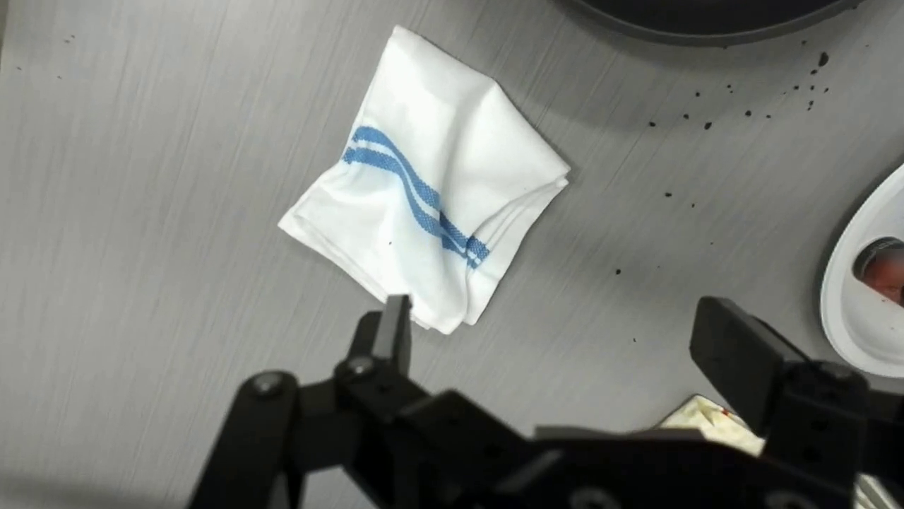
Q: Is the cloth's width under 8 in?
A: yes
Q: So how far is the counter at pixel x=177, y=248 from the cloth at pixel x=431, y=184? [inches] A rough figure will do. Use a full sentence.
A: The actual distance between the counter and the cloth is close to 7 in.
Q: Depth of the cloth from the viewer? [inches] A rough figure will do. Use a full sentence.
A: The cloth appears at a camera distance of 13 in.
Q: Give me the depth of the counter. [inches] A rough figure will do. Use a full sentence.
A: The camera is separated from the counter by 14 in.
